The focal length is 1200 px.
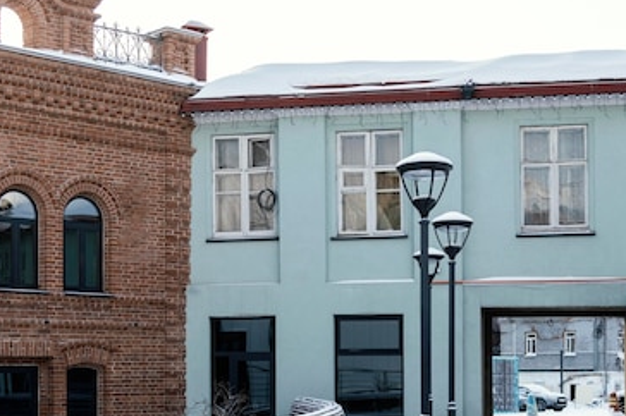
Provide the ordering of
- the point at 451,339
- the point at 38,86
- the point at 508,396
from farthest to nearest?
the point at 508,396 > the point at 38,86 > the point at 451,339

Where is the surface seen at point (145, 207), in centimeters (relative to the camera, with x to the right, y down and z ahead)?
(-301, -2, 2153)

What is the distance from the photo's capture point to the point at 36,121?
20.0 metres

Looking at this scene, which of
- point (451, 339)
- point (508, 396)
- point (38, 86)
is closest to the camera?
point (451, 339)

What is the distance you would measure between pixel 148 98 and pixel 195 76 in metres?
1.98

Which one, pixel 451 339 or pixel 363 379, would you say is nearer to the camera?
pixel 451 339

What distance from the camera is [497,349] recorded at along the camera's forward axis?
212 ft

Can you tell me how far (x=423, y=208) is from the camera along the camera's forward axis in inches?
485

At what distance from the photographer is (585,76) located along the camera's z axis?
2106 cm

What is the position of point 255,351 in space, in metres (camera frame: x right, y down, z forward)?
(-1.04, 2.60, 21.70)

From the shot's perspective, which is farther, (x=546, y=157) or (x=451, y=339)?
(x=546, y=157)

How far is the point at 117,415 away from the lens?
67.9 ft

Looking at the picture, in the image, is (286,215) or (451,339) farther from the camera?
(286,215)

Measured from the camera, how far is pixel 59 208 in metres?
20.3

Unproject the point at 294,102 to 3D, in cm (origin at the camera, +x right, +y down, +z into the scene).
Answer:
(-32, -187, 2138)

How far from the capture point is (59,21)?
66.9ft

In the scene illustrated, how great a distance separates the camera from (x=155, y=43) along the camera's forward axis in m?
22.0

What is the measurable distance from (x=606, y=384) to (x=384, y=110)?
35.1m

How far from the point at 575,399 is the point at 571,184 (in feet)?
106

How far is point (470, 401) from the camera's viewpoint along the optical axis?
2076 centimetres

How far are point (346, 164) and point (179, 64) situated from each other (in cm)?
365

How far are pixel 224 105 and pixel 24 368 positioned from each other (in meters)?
5.86

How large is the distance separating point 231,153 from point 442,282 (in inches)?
178
